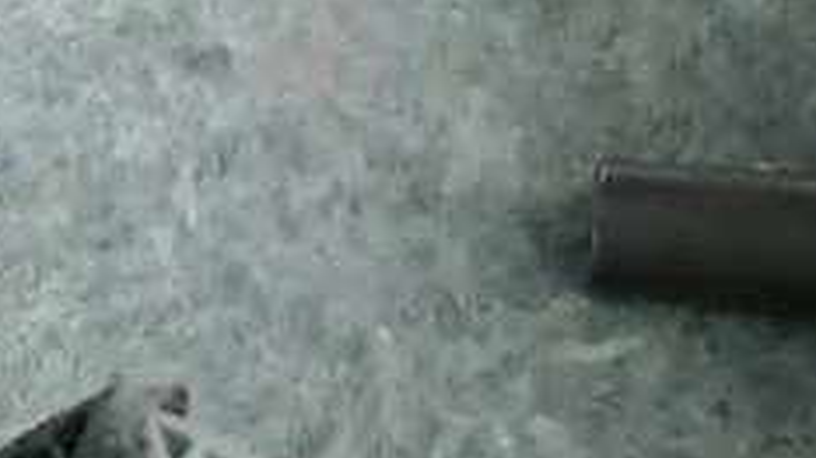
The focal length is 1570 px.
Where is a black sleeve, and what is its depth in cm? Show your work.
Position in the image: (733, 235)
Edges: (722, 307), (738, 164)
Span in pixels = sqrt((738 - 722)^2 + (307 - 164)^2) = 144 px
Physical span: about 1.9 cm
Depth = focal length * physical span / span in pixels = 1570 * 1.9 / 144 = 20.7 cm
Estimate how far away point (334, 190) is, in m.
0.238
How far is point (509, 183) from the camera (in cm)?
23.2
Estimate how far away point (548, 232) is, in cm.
22.6
